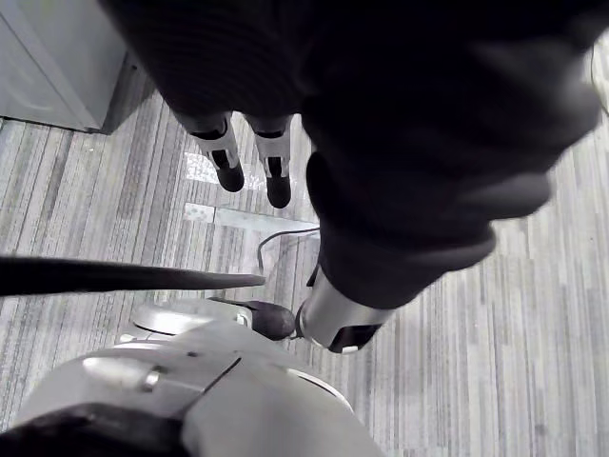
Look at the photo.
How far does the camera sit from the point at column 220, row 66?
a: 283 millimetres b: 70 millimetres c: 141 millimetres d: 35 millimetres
b
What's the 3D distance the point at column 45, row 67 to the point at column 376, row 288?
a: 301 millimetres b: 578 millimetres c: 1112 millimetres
b
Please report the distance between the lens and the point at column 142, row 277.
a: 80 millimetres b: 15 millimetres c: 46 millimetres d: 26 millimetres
a
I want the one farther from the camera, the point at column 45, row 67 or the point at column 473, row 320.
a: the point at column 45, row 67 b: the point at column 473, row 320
b
